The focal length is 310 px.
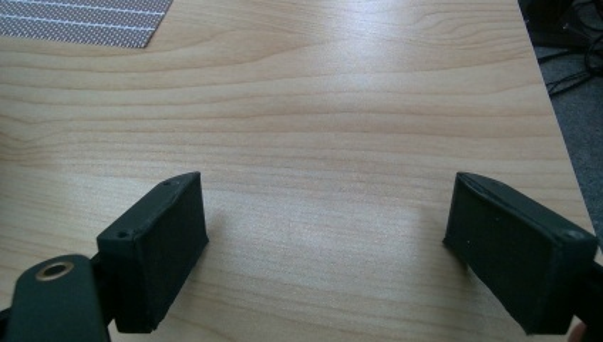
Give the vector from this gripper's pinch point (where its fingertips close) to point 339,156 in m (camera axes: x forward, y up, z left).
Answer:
(0.004, 0.012, -0.005)

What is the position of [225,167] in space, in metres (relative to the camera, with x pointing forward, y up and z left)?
(0.114, 0.001, 0.028)

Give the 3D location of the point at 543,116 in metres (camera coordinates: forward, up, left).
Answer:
(0.124, 0.022, -0.099)

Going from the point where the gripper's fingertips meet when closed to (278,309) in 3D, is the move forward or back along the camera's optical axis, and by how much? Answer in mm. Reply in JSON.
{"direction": "back", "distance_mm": 22}

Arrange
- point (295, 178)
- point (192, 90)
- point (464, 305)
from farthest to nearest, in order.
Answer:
point (192, 90)
point (295, 178)
point (464, 305)

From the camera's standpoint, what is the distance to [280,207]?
4.18 inches

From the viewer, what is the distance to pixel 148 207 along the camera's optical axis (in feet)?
0.228

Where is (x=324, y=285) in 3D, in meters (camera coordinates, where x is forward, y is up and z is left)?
(0.094, -0.035, -0.007)

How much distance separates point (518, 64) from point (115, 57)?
0.603ft

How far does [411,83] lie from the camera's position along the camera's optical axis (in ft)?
0.437

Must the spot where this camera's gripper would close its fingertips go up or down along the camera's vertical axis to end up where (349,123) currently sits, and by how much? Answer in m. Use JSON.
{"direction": "up", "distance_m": 0.025}

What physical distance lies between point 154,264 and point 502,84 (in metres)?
0.148

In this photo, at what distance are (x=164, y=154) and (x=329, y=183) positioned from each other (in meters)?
0.063

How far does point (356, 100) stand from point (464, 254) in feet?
0.232

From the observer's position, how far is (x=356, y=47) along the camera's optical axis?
144 millimetres

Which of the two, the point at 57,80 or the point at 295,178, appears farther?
the point at 57,80

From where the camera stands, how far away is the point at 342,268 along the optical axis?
9.6 cm

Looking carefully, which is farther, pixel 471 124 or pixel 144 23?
pixel 144 23

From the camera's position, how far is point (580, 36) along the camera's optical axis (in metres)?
1.116

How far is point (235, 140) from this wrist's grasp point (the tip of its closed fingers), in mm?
39

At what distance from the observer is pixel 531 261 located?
6.1cm

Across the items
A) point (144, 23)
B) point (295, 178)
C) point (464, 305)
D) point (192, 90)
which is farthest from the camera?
point (144, 23)

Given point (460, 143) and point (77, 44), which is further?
point (77, 44)

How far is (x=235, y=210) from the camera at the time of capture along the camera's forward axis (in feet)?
0.347

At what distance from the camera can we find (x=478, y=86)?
13.3 centimetres

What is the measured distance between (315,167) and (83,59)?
0.120m

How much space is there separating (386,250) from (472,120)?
0.219ft
